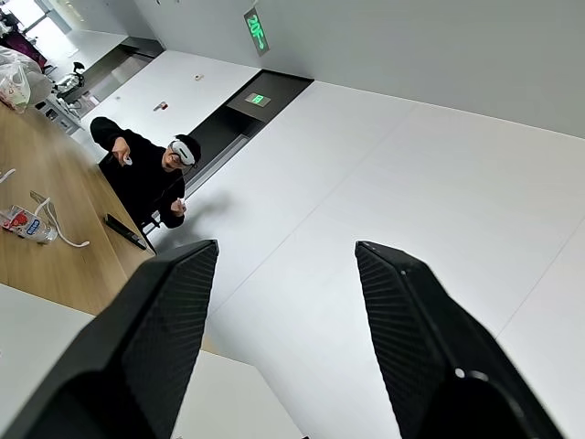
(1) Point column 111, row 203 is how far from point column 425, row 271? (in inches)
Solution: Approximately 46.2 in.
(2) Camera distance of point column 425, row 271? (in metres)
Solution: About 0.069 m from the camera.
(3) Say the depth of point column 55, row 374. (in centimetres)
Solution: Looks like 4.5 cm.
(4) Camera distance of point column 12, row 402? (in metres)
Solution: It's about 0.243 m away.
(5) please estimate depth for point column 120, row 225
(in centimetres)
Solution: Its depth is about 86.4 cm.
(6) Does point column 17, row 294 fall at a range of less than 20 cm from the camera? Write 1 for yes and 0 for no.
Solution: 0
